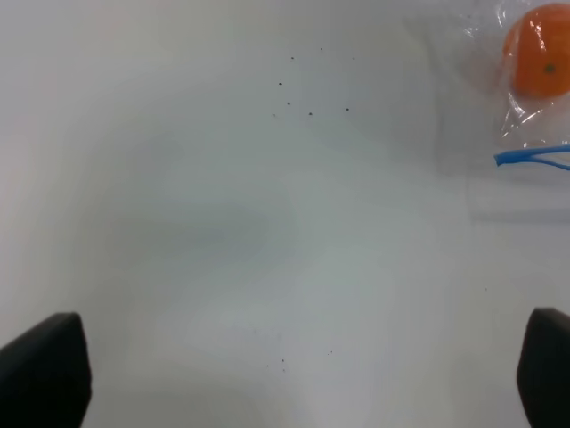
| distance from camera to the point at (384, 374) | 0.366 m |
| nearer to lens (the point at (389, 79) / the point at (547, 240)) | the point at (547, 240) |
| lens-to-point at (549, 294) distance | 0.398 m |
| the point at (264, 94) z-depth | 0.486 m |
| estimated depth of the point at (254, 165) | 0.455 m |
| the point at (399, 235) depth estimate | 0.429 m |
